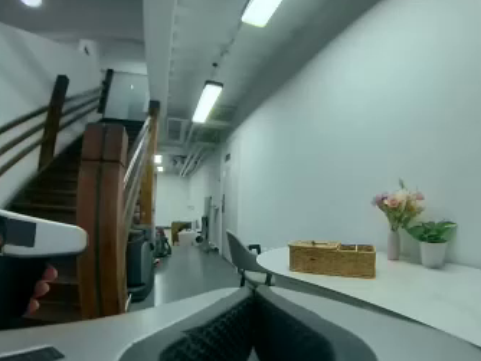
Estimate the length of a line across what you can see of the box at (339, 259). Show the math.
Real size ~ 30.5 cm
Edge pixels: (290, 255), (375, 262)
Apparent size = sqrt((375 - 290)**2 + (262 - 255)**2) = 85 px
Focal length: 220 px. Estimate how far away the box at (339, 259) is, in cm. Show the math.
Depth = focal length * real size / apparent size = 220 * 30.5 / 85 = 78.9 cm
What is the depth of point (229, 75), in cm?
264.3
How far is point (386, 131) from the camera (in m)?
1.042
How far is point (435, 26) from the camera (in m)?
0.736
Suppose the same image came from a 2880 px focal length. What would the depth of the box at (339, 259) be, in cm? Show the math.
Depth = focal length * real size / apparent size = 2880 * 30.5 / 85 = 1033.4 cm
